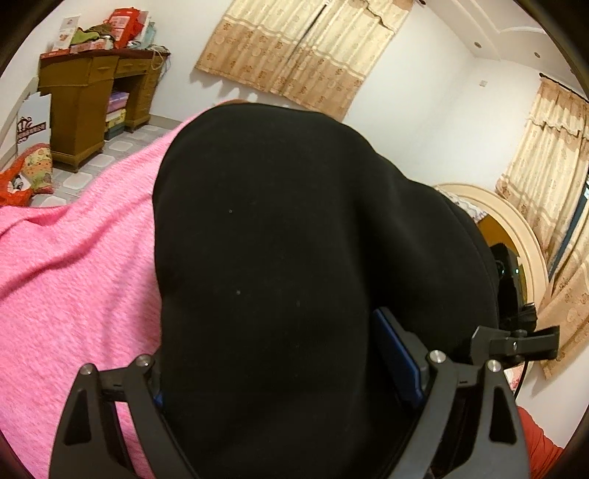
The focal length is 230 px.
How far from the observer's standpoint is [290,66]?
1.353 m

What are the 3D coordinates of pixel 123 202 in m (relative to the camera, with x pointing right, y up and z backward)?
(-0.214, 0.063, -0.231)

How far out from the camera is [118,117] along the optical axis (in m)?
1.082

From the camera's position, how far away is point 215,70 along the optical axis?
51.75 inches

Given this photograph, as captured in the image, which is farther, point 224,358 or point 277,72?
point 277,72

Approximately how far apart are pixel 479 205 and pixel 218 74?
2.242 metres

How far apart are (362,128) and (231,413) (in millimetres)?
2172

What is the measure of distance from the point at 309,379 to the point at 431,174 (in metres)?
2.233

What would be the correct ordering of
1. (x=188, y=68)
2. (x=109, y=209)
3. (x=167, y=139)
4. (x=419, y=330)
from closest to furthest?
(x=419, y=330)
(x=109, y=209)
(x=167, y=139)
(x=188, y=68)

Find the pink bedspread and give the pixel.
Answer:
(74, 276)

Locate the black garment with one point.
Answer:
(295, 258)

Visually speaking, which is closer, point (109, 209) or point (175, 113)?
point (109, 209)

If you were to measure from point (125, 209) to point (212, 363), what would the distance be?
26.0 cm

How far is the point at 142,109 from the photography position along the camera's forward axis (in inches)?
51.27

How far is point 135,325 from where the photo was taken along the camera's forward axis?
14.3cm

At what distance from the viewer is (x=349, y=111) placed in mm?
1648

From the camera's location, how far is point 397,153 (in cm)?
188.8

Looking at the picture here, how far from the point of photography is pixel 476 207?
117.1 cm

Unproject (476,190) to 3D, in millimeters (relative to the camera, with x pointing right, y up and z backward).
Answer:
(1445, 462, -1233)
